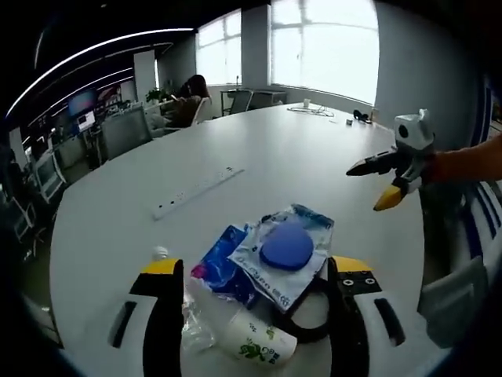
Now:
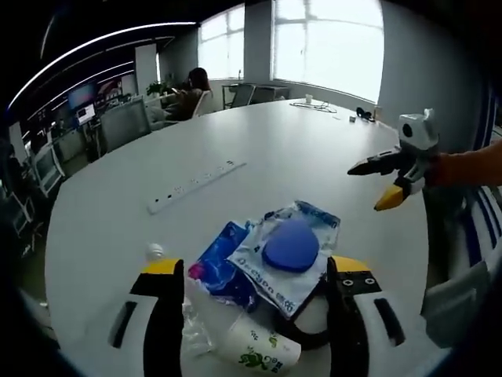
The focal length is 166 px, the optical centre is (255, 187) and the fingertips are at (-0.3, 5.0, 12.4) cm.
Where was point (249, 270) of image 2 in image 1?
[247, 267]
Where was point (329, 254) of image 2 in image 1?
[325, 254]
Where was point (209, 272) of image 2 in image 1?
[211, 271]
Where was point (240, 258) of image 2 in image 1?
[239, 257]
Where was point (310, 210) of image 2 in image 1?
[305, 212]
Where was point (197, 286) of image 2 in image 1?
[200, 284]
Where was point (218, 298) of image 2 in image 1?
[220, 295]
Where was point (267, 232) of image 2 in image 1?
[264, 234]
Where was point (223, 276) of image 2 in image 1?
[224, 274]
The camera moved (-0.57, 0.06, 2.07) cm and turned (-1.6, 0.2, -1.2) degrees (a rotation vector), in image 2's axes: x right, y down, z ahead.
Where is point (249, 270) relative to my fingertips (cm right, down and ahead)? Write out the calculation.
Same point in image 1: (247, 267)
Lens distortion: small
With the camera's turn undone = (247, 267) rotated by (1.6, -0.2, 1.2) degrees = (245, 261)
Shift in y = 261 - 270 = -9 px, too small to triangulate
Estimated depth ≈ 17.1 cm
Right of the camera ≈ -0.7 cm
Down from the camera ≈ 9.3 cm
From the fingertips = (right, down, depth) - fingertips = (-0.7, 9.3, 17.1) - (-0.3, 5.0, 12.4) = (-0.4, 4.3, 4.7) cm
Would the fingertips close on that exact spot? no
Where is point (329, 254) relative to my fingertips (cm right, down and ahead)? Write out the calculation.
Same point in image 1: (325, 254)
Lens distortion: too large to triangulate
Estimated depth ≈ 23.1 cm
Right of the camera ≈ 11.7 cm
Down from the camera ≈ 10.7 cm
From the fingertips = (right, down, depth) - fingertips = (11.7, 10.7, 23.1) - (-0.3, 5.0, 12.4) = (12.0, 5.7, 10.7) cm
Would the fingertips close on that exact spot? no
